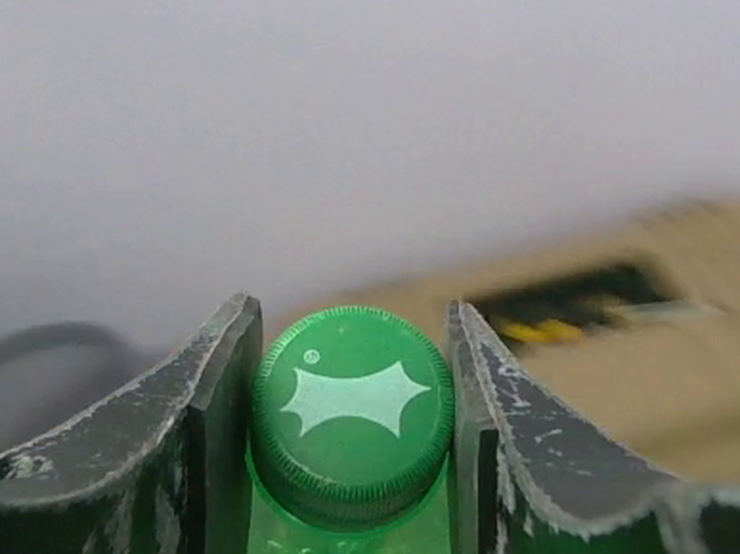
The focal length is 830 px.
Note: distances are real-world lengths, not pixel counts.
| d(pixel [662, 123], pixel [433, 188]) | 7.7 in |
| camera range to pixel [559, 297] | 24.0 in |
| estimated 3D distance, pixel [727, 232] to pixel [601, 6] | 7.8 in |
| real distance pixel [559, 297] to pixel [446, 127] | 6.1 in |
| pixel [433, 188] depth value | 25.8 in |
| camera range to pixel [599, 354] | 22.1 in |
